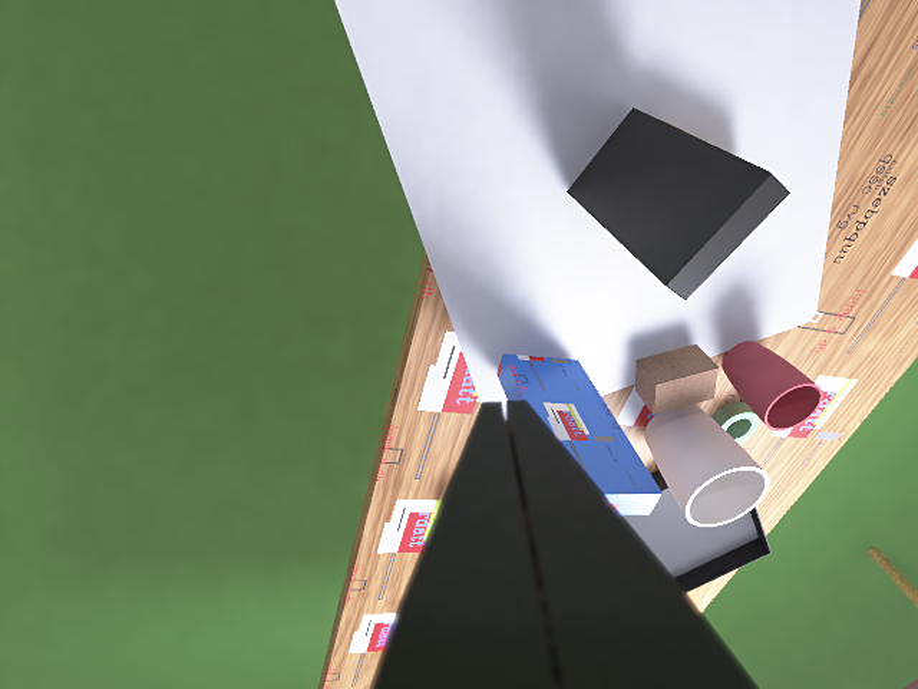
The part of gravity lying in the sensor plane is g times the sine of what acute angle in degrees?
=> 36
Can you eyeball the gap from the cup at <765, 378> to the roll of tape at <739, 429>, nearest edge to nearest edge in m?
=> 0.040
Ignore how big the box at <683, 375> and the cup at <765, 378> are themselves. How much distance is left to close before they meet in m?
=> 0.027
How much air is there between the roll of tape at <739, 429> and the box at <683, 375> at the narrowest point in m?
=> 0.077
